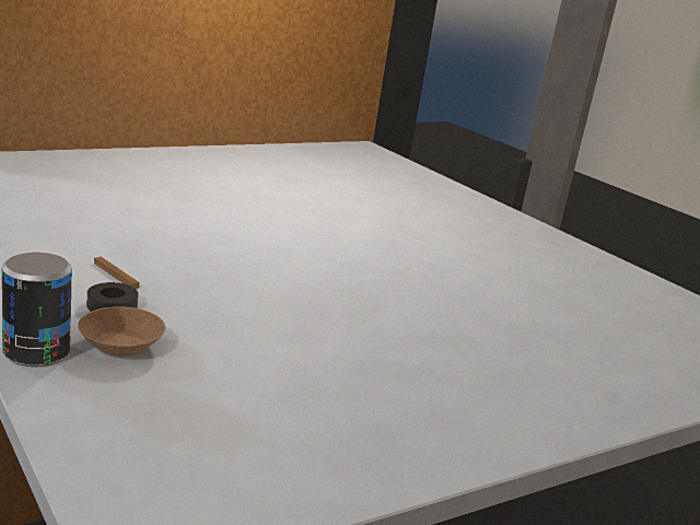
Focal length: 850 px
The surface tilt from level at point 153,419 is 0°.
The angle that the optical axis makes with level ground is 21°.
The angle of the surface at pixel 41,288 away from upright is 0°.
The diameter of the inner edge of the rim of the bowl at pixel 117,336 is 0.097 m.
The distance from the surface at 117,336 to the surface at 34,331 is 0.123 m.
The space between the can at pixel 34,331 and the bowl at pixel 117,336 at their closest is 0.010 m.
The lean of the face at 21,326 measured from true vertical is 0°.
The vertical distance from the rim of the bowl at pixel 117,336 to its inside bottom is 0.022 m.
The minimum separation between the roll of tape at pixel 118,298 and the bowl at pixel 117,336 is 0.024 m.
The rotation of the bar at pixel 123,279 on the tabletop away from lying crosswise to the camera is 44°.
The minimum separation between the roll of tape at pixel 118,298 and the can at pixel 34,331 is 0.083 m.
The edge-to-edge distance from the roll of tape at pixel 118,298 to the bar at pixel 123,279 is 0.026 m.
